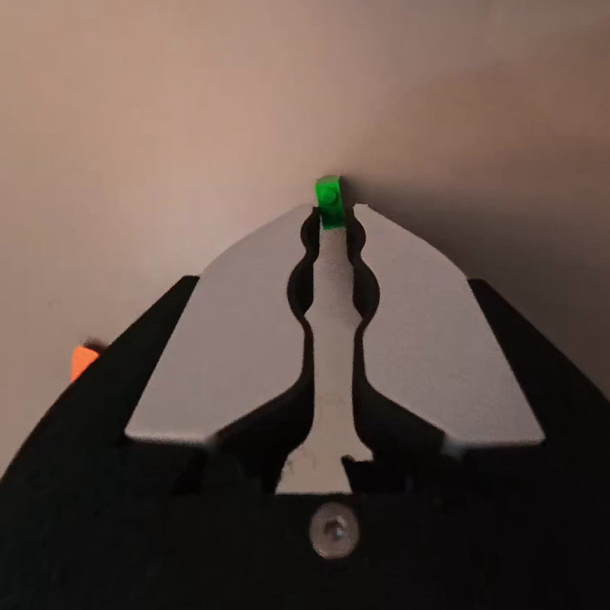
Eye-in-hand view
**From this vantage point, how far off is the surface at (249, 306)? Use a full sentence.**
Seen from the camera, the surface at (249, 306) lies at a depth of 3.5 in.

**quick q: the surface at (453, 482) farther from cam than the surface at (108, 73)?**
No

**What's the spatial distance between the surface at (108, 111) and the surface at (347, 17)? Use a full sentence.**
The distance from the surface at (108, 111) to the surface at (347, 17) is 3.6 in.

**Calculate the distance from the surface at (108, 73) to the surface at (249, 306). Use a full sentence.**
The estimated distance from the surface at (249, 306) to the surface at (108, 73) is 4.4 in.

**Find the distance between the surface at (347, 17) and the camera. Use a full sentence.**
The distance between the lens and the surface at (347, 17) is 4.5 in.

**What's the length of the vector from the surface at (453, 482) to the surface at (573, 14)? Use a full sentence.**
The vector from the surface at (453, 482) to the surface at (573, 14) has a length of 4.9 in.

